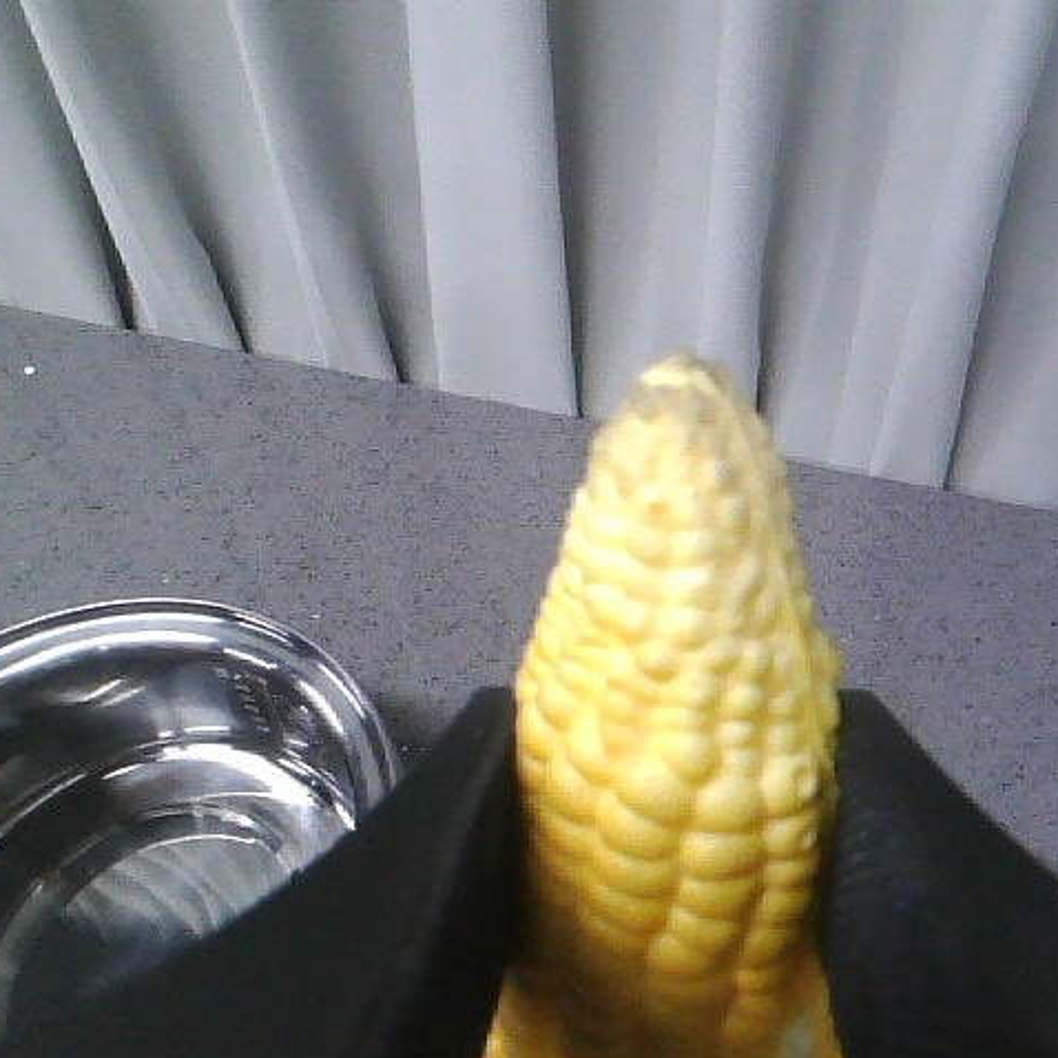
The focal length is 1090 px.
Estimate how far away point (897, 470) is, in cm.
69.9
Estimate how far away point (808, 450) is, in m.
0.718
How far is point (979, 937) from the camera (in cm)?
7.4
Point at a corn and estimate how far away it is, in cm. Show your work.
Pixel: (676, 680)
Endpoints: (521, 708), (835, 710)
Span in the image = sqrt((835 - 521)^2 + (710 - 708)^2) = 314 px
Physical span: about 3.1 cm
Depth = focal length * physical span / span in the image = 1090 * 3.1 / 314 = 10.8 cm
